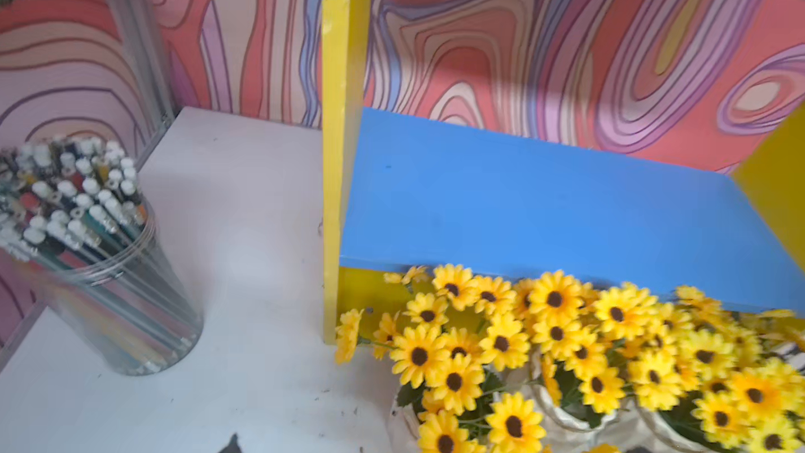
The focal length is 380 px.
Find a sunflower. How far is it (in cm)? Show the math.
Pixel: (418, 353)
Opposite edges: (393, 360), (445, 351)
Span in pixels = sqrt((445 - 393)^2 + (360 - 351)^2) = 53 px
True span: about 3.4 cm
Distance = focal length * true span / span in pixels = 380 * 3.4 / 53 = 24.4 cm
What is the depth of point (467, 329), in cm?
29.1
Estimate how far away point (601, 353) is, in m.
0.298
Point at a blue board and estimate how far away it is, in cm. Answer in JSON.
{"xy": [508, 205], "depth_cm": 36.8}
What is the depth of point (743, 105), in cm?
64.2
